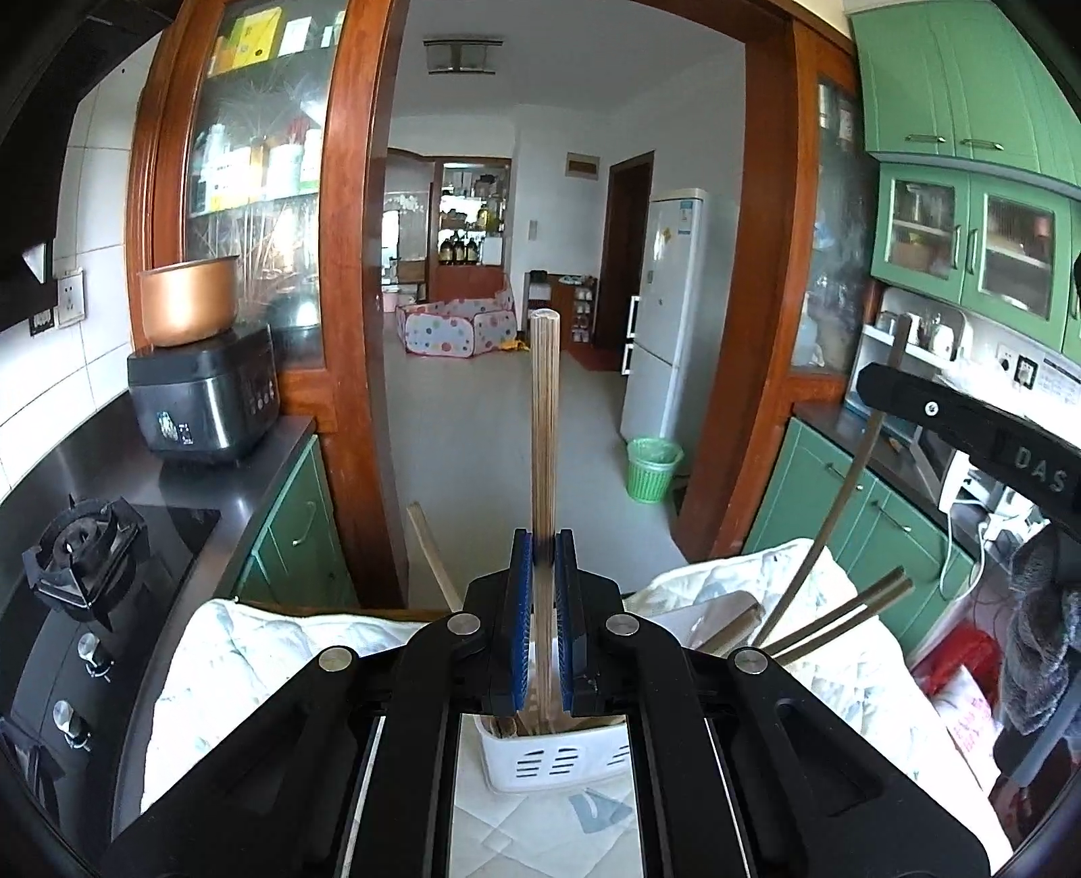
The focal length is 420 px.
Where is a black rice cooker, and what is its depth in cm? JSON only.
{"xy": [203, 399], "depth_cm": 52.5}
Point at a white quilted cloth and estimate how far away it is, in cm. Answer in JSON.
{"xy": [257, 649], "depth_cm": 29.7}
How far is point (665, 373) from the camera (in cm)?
193.0
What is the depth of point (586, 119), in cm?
337.2
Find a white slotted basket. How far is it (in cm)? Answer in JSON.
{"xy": [555, 764], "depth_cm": 19.8}
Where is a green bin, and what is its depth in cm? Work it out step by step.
Position in the image: (652, 470)
Edge pixels: (655, 437), (655, 503)
Span in the image = 503 − 437 = 66 px
Actual span ≈ 31.8 cm
Distance from the camera = focal length × actual span ÷ span in the image = 420 × 31.8 ÷ 66 = 202.4 cm
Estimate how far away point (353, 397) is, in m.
0.87
